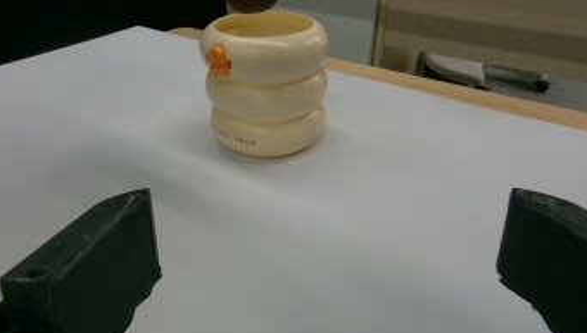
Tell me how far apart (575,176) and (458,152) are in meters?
0.088

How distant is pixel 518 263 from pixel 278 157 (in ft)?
0.812

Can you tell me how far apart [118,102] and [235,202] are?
22.4 cm

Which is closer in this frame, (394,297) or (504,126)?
(394,297)

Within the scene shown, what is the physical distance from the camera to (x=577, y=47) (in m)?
1.163

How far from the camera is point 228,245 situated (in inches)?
9.41

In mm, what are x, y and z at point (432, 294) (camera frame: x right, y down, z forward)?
(78, 72, 208)

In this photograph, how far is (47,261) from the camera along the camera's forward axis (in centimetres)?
6.0

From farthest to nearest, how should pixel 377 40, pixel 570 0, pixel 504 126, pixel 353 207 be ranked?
pixel 377 40 → pixel 570 0 → pixel 504 126 → pixel 353 207

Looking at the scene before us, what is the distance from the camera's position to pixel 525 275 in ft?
0.269

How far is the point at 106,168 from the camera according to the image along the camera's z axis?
1.018 feet

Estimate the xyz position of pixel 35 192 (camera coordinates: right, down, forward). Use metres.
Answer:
(-0.197, 0.020, 0.284)

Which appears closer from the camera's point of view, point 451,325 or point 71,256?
point 71,256

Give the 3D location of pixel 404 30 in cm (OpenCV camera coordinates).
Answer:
(42.4, -51.9, 144.3)

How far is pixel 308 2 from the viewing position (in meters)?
1.582

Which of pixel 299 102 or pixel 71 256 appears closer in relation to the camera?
pixel 71 256

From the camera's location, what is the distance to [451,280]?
0.215m

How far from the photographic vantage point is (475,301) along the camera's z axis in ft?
0.666

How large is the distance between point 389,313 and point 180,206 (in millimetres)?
160

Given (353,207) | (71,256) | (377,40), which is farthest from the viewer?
(377,40)

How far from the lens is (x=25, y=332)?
0.187ft

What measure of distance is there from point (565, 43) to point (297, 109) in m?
1.270

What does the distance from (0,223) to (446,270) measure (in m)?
0.296
